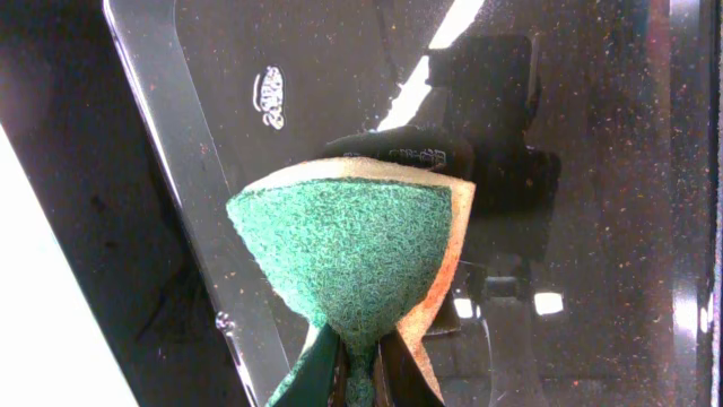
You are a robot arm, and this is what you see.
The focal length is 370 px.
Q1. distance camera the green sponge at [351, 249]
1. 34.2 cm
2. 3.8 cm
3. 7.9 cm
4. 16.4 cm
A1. 3

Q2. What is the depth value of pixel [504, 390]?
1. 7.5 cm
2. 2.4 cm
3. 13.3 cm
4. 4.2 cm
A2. 3

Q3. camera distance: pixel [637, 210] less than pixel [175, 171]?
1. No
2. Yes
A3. 2

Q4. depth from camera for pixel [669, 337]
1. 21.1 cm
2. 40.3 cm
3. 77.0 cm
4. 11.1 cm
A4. 4

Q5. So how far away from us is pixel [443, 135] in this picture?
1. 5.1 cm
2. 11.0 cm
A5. 2

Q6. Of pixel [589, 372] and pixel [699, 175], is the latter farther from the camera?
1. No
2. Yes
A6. 1

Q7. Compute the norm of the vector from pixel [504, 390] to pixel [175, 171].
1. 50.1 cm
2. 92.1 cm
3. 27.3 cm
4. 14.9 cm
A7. 4

